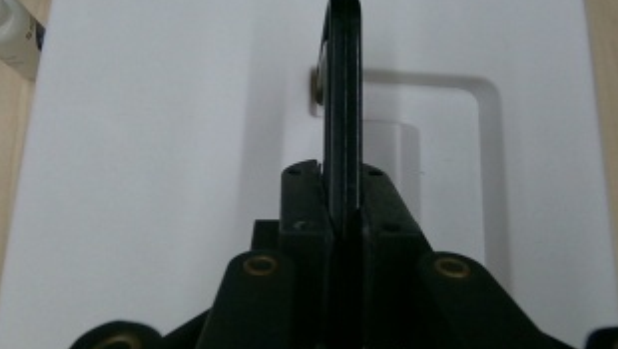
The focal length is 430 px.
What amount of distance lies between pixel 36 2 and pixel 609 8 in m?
0.406

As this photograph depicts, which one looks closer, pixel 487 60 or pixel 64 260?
pixel 64 260

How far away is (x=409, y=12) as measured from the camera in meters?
0.140

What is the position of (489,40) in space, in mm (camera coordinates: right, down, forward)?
(57, -42, 139)

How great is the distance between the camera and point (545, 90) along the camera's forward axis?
0.445ft

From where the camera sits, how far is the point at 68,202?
11.9 centimetres

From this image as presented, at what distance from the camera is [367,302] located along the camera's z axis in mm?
78

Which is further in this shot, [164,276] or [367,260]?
[164,276]

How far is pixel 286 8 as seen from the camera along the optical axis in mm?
140

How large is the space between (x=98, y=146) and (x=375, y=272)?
0.091 metres

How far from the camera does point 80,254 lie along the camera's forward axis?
0.115 m

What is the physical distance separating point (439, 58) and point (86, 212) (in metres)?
0.114

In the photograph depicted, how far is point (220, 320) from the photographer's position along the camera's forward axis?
0.060 m

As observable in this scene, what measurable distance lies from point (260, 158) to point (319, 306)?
0.188 ft

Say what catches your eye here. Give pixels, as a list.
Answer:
- black carrying handle [341, 94]

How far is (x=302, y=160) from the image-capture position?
0.126 metres

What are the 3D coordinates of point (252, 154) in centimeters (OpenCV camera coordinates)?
(-1.7, -0.6, 12.6)

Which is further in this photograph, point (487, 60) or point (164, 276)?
point (487, 60)
